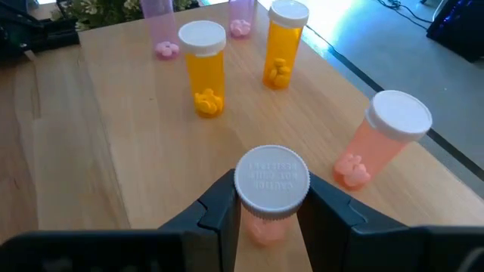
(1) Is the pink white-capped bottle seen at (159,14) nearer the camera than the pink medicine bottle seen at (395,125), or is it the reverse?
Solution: the pink medicine bottle
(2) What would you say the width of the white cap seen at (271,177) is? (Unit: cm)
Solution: approx. 2.6 centimetres
